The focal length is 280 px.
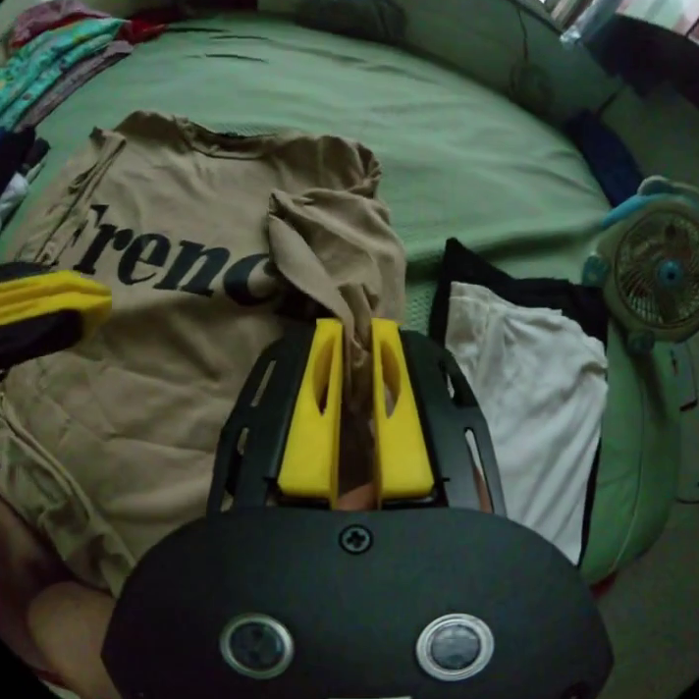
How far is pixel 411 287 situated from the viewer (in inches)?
10.48

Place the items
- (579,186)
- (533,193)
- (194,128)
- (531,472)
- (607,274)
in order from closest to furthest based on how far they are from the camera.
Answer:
(531,472), (194,128), (607,274), (533,193), (579,186)

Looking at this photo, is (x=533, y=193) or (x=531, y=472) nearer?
(x=531, y=472)

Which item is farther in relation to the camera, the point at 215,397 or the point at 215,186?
the point at 215,186

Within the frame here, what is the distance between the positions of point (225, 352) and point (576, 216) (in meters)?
0.707

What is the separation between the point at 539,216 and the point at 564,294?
200mm

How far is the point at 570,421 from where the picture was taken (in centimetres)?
23.8

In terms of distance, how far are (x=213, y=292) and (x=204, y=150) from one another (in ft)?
0.716

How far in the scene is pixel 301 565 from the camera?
0.043m

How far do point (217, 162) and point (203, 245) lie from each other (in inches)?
5.05

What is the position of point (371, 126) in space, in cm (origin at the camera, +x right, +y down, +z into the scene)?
(3.2, -36.9, 36.5)

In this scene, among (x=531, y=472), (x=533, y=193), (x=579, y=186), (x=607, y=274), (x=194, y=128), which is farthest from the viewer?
(x=579, y=186)

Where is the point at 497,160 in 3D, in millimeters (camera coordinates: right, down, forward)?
(303, -389, 435)

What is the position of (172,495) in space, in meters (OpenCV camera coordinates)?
(-0.141, 0.116, 0.176)

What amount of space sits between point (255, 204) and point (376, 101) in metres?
0.397

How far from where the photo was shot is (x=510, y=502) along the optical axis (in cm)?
20.1

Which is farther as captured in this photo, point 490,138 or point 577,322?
point 490,138

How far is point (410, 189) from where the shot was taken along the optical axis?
12.60 inches

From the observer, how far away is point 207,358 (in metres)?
0.220

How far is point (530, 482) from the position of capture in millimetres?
210

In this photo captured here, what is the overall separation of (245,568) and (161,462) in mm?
211

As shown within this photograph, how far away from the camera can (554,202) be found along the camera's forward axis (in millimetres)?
441

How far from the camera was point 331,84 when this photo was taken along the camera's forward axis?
404 mm
